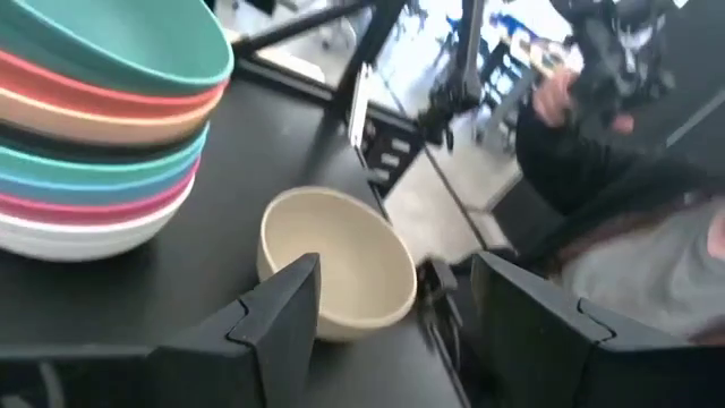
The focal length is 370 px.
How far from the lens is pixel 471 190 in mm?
3269

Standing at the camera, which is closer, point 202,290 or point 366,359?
point 202,290

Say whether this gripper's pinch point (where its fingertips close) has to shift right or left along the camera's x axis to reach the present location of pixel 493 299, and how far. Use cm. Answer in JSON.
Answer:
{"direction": "right", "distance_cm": 2.2}

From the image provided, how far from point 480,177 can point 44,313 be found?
12.059 ft

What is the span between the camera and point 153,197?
0.756 ft

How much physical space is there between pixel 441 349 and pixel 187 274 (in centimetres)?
27.0

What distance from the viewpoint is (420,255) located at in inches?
85.40

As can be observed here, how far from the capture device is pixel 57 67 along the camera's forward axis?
15.7cm

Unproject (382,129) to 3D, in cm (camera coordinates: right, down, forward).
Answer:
(3.6, -16.8, 79.2)

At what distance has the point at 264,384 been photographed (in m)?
0.063

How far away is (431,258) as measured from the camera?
0.431 metres

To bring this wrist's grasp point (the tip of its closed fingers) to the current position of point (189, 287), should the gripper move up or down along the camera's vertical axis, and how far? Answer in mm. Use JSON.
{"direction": "down", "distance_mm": 48}

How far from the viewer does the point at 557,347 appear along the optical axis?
68 millimetres

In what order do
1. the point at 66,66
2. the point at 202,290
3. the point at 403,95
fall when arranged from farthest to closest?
the point at 403,95 → the point at 202,290 → the point at 66,66

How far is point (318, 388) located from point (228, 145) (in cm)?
31.4

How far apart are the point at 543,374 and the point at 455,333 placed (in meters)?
0.350

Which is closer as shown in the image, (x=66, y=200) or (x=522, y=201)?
(x=66, y=200)

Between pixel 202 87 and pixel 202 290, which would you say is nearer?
pixel 202 87

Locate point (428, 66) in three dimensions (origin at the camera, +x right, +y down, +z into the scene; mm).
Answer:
(870, -1946, 5029)

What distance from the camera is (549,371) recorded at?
0.230ft

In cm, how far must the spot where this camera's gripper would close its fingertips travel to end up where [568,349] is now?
5.2

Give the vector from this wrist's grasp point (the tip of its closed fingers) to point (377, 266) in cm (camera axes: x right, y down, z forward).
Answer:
(0.2, 4.1, 26.1)

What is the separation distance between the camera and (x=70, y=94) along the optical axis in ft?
0.539

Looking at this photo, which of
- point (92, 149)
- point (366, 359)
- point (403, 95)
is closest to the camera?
point (92, 149)

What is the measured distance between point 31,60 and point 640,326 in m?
0.225

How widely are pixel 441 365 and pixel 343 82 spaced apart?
0.529 metres

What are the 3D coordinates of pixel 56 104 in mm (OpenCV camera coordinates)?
(-141, -47, 165)
